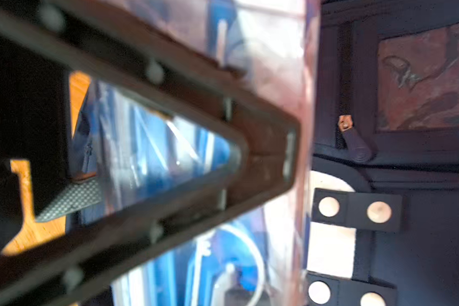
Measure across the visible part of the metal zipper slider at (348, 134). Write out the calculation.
Physical size ~ 4.0 cm
Opposite edges: (338, 119), (366, 161)
Apparent size = sqrt((366 - 338)**2 + (161 - 119)**2) = 50 px
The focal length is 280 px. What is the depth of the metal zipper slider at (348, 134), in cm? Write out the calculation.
Depth = focal length * physical size / apparent size = 280 * 4.0 / 50 = 22.4 cm
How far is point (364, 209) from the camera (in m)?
0.199
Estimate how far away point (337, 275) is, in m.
0.197
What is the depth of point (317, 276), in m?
0.201
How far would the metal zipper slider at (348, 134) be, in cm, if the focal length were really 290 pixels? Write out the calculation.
Depth = focal length * physical size / apparent size = 290 * 4.0 / 50 = 23.2 cm
